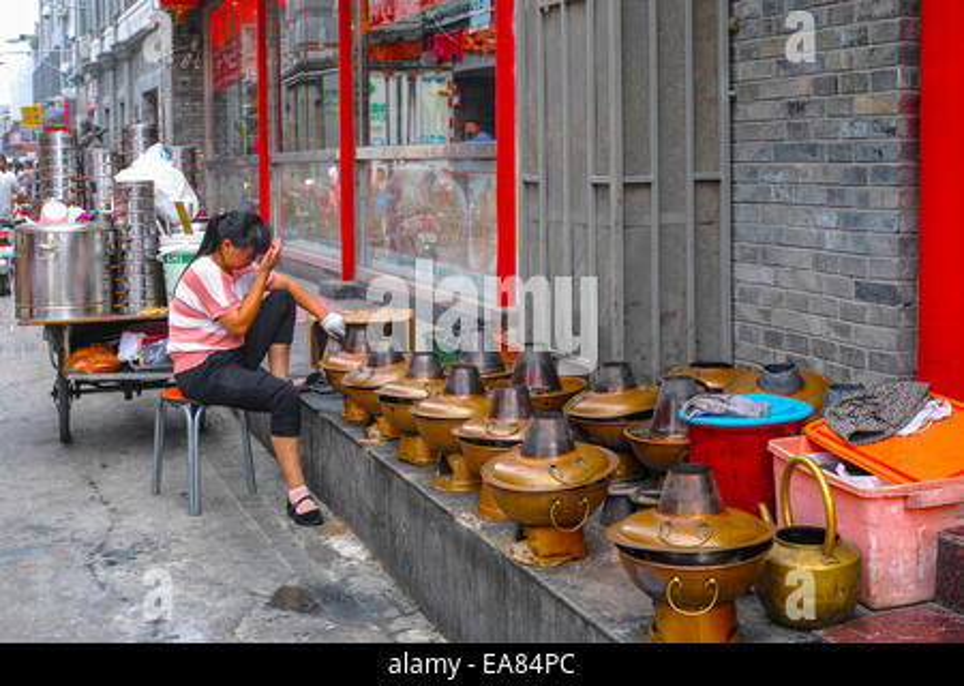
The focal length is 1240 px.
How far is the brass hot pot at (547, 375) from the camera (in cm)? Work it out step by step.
Edges: (525, 344), (584, 389)
Actual size ~ 30.1 cm
Apparent size = sqrt((584 - 525)**2 + (389 - 344)**2) = 74 px
Depth = focal length * actual size / apparent size = 1240 * 30.1 / 74 = 504.4 cm
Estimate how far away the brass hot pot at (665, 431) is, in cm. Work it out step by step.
Edges: (702, 383), (641, 465)
Actual size ~ 34.0 cm
Apparent size = sqrt((702 - 641)**2 + (465 - 383)**2) = 102 px
Depth = focal length * actual size / apparent size = 1240 * 34.0 / 102 = 413.3 cm
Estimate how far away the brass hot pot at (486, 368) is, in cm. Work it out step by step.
Edges: (465, 351), (499, 385)
Actual size ~ 20.7 cm
Apparent size = sqrt((499 - 465)**2 + (385 - 351)**2) = 48 px
Depth = focal length * actual size / apparent size = 1240 * 20.7 / 48 = 534.8 cm
